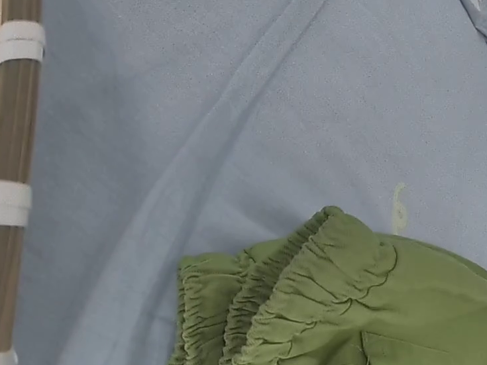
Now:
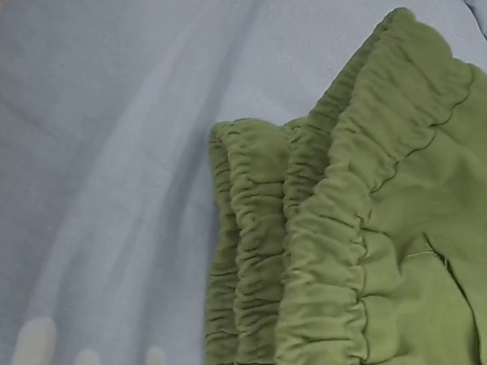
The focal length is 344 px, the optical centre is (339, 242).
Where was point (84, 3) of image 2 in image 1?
[78, 138]
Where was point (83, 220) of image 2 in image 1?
[77, 341]
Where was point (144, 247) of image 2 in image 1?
[120, 356]
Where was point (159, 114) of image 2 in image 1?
[138, 251]
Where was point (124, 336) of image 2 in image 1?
out of view
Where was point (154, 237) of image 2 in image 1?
[128, 349]
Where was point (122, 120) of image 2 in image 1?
[108, 259]
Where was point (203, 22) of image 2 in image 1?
[187, 148]
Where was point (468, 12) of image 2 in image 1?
out of view
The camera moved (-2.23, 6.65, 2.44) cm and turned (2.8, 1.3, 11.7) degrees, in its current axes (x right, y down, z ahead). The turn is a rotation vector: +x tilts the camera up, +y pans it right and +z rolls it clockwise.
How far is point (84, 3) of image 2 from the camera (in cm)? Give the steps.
In image 1: (78, 138)
Lens distortion: too large to triangulate
Depth by eye ≈ 8.3 cm
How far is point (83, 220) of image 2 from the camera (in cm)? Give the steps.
In image 1: (77, 341)
Lens distortion: too large to triangulate
Depth by eye ≈ 7.7 cm
